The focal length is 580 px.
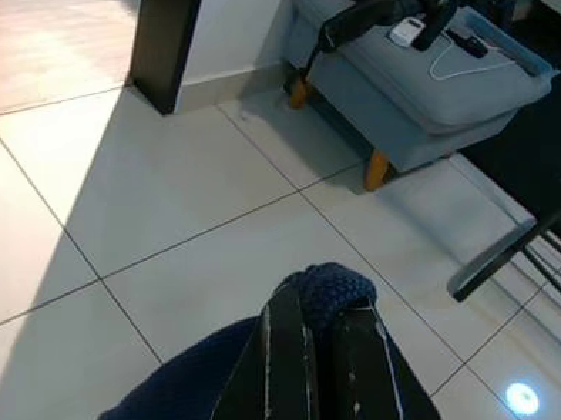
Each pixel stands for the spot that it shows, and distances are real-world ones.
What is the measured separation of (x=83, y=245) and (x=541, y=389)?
0.995m

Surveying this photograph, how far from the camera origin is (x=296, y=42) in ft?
4.496

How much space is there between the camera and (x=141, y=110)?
131.2 cm

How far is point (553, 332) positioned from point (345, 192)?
1.931 ft

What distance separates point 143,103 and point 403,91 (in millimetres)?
582

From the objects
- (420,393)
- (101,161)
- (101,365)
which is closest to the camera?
(420,393)

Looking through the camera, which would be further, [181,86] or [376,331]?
[181,86]

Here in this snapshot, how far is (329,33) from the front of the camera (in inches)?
48.50

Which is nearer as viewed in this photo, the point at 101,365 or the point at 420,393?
the point at 420,393

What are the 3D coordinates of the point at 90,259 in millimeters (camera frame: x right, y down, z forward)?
(-343, 90, 1035)

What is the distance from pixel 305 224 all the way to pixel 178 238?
29.4 cm

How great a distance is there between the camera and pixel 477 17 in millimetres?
1464

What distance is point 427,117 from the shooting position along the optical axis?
1184 mm

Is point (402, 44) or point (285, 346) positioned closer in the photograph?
point (285, 346)

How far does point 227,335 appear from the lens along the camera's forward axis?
0.379ft

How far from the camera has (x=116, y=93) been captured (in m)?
1.317

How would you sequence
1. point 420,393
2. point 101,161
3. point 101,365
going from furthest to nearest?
point 101,161, point 101,365, point 420,393

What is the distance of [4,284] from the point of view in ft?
3.121

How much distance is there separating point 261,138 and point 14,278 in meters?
0.655

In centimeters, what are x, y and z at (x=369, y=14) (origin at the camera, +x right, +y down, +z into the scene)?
(18.6, -40.9, 122.6)

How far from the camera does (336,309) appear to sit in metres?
0.091

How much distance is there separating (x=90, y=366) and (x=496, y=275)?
967 millimetres

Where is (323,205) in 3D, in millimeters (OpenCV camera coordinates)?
(99, -9, 1332)
